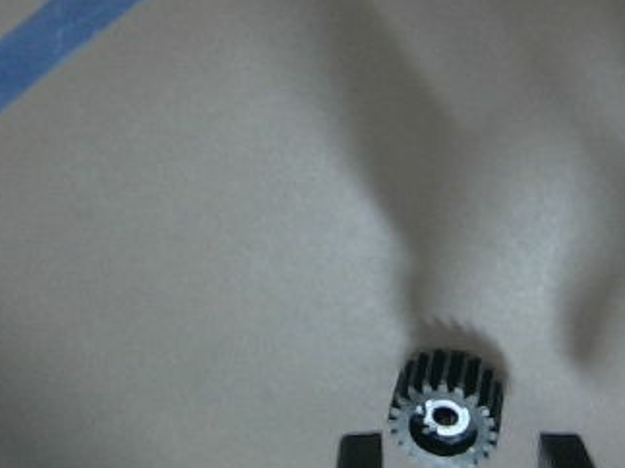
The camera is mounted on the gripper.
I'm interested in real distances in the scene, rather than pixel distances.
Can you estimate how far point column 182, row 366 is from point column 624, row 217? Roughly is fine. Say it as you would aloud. Four inches
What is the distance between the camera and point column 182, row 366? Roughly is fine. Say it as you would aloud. Eight inches
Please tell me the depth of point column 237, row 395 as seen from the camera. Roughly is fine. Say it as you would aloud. Eight inches
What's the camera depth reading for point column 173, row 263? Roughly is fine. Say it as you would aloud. Seven inches
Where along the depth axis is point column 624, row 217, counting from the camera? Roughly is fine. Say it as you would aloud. Six inches
